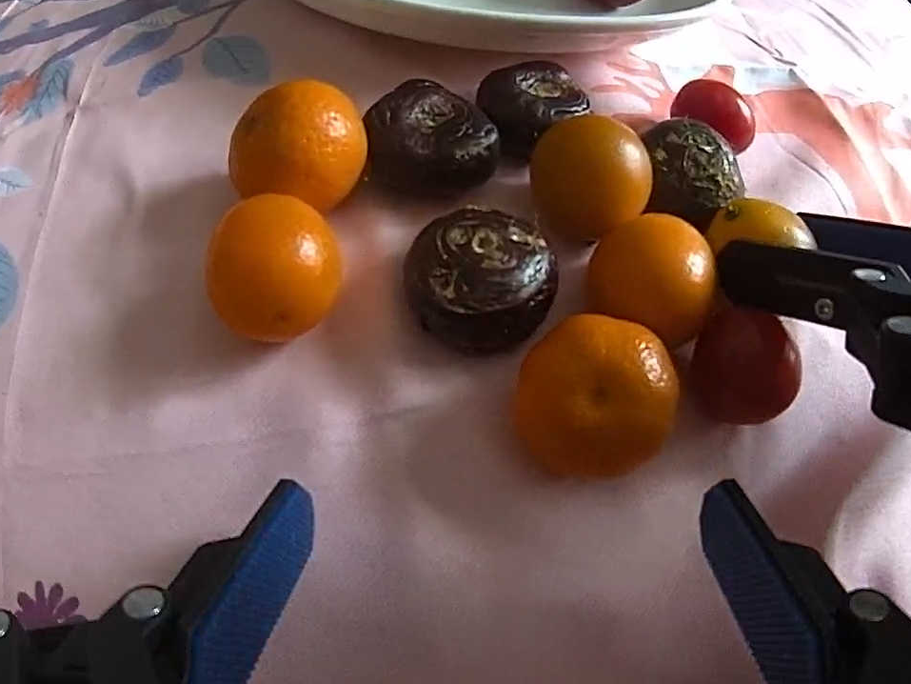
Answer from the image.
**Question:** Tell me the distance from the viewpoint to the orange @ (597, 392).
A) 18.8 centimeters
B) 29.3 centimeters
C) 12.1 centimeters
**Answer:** C) 12.1 centimeters

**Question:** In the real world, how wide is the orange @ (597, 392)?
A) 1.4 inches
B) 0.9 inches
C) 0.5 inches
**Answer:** A) 1.4 inches

